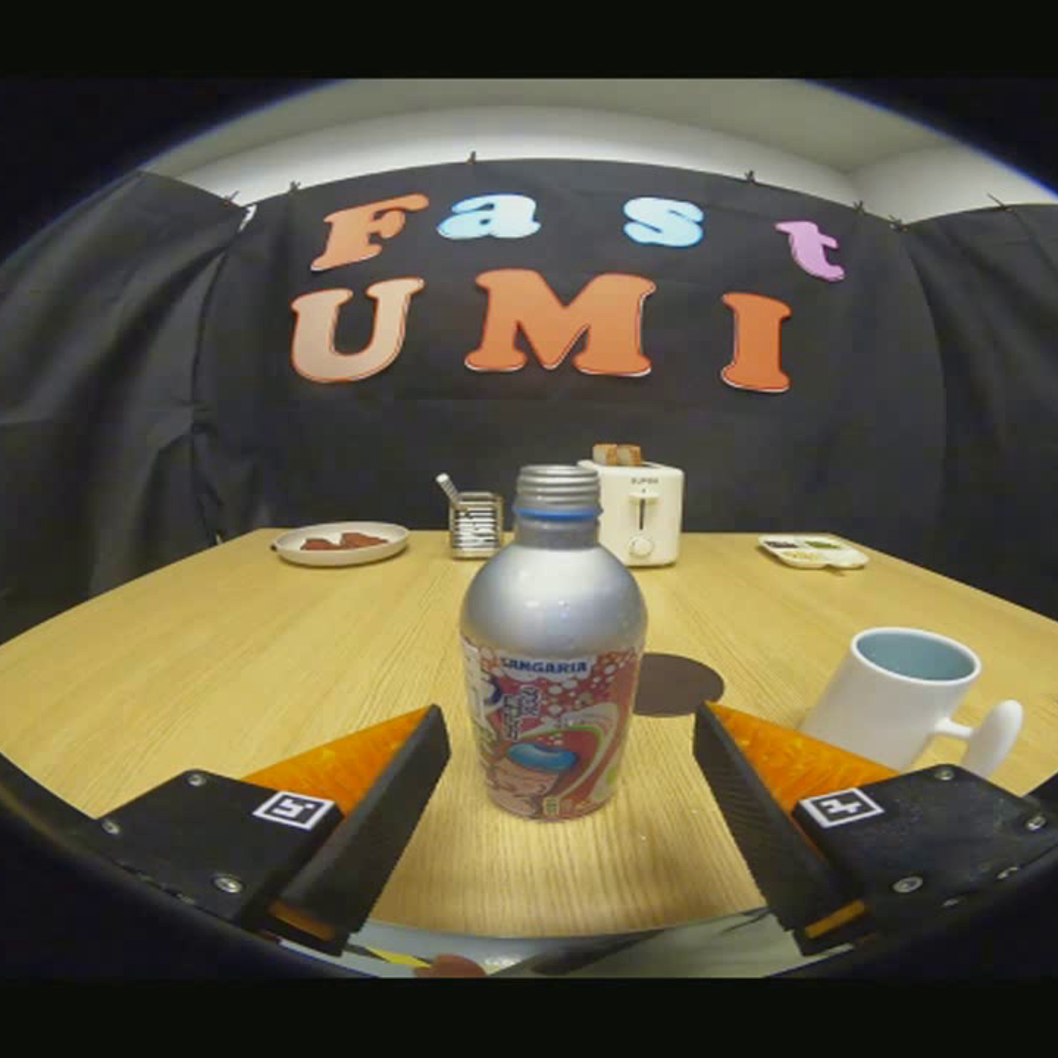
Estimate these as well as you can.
To get the flat tray @ (813, 551) over to the white cup, would it have to move closer to the camera or farther from the camera? Closer.
Is the silver bottle narrow enough for fingers limited to a 1.5 inches opening? No.
quick depth q: does the dark round coaster @ (681, 686) need to go farther from the cam or closer to the cam to get to the white cup? Closer.
As the image shows it, is the white cup left or right of the dark round coaster @ (681, 686)? Right.
To head to the dark round coaster @ (681, 686), should the white toaster move down or up in the image? Down.
